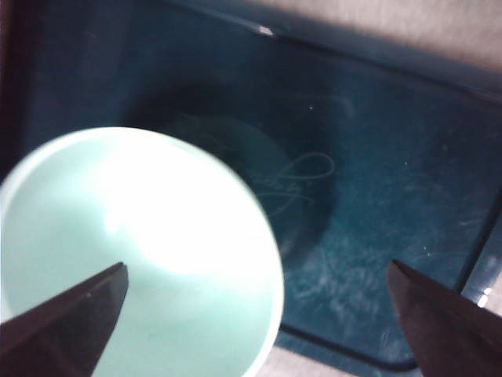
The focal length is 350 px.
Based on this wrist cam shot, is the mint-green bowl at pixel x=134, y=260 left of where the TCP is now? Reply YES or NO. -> YES.
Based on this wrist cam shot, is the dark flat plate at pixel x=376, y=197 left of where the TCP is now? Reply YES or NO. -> NO.
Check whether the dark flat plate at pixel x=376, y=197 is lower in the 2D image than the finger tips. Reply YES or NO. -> NO.
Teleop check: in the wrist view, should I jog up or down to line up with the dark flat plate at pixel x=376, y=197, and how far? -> Up: 0.006 metres.
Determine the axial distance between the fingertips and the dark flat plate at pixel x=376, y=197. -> 0.054 metres.
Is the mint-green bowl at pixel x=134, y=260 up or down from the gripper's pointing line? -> Down.
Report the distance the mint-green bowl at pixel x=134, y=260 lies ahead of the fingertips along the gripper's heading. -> 0.063 metres.
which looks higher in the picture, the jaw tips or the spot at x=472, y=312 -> The jaw tips.
